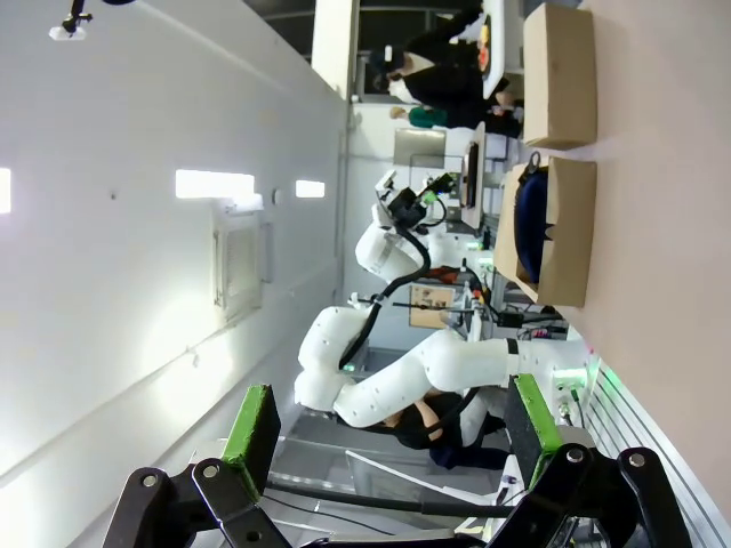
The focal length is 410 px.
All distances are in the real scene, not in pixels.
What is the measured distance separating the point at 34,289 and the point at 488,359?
1.733 meters

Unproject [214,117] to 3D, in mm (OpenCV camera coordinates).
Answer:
(-1031, -1125, 2559)

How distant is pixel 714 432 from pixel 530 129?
1.956ft

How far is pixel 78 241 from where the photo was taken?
1599 mm

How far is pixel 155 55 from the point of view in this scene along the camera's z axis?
73.05 inches

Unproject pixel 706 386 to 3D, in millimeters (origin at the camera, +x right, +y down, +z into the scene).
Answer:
(309, 94, 281)

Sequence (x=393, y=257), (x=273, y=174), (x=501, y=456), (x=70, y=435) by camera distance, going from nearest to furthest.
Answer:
(x=393, y=257) < (x=70, y=435) < (x=501, y=456) < (x=273, y=174)

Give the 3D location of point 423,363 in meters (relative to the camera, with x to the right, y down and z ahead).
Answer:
(0.128, 0.182, 0.922)

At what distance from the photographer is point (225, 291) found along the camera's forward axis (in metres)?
2.980

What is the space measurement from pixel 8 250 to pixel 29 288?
19.4cm

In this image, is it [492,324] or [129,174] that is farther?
[492,324]

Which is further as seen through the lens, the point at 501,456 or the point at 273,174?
the point at 273,174

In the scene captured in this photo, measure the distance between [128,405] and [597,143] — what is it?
7.850 feet

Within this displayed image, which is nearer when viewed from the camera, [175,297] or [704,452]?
[704,452]

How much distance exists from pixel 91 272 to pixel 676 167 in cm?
213.4

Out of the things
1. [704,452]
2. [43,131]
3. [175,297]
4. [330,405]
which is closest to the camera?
[704,452]

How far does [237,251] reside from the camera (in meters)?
3.106

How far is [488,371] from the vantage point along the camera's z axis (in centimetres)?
89.2

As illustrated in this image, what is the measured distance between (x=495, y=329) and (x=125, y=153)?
7.585 ft

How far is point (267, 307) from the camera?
373.3cm

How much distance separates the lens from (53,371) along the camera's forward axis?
1.477 metres

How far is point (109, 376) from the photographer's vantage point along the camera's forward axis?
6.084 ft

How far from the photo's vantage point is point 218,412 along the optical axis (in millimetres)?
2965
